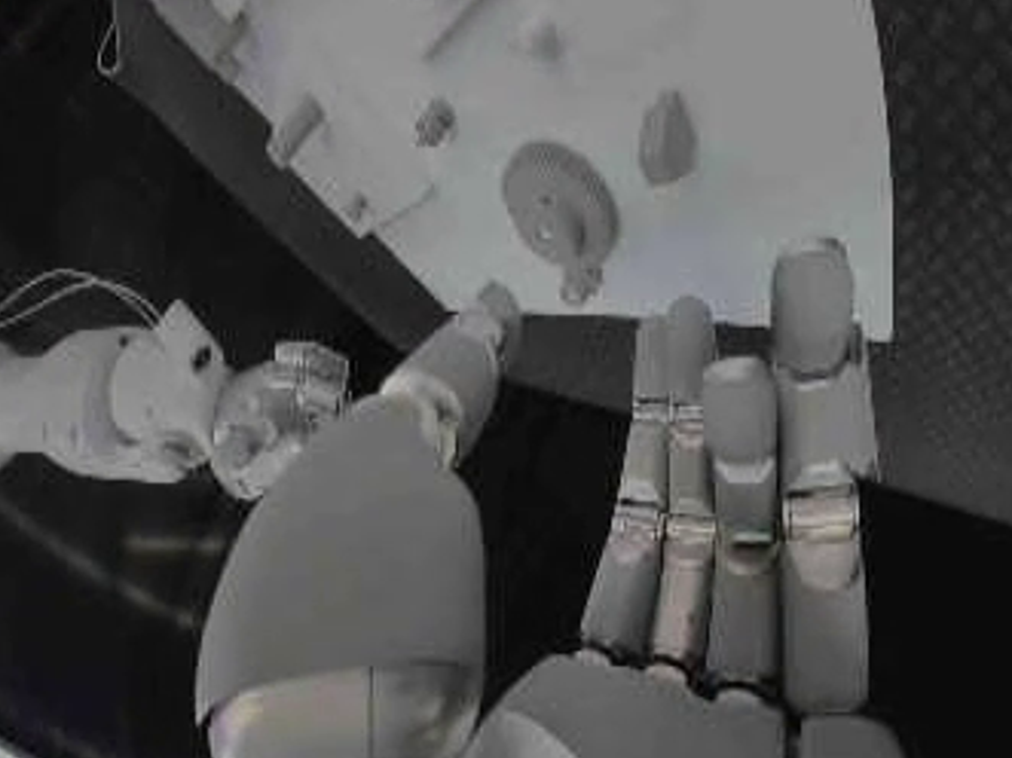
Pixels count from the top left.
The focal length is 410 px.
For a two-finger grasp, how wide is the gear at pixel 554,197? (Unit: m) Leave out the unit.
0.060
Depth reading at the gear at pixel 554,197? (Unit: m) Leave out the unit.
0.172
